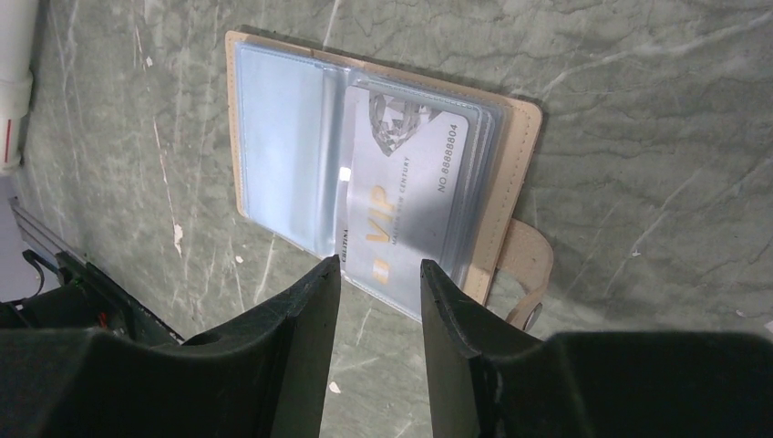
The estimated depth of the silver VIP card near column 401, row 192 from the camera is 15.5 centimetres.
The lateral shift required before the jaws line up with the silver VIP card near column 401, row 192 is 0.9 centimetres right.
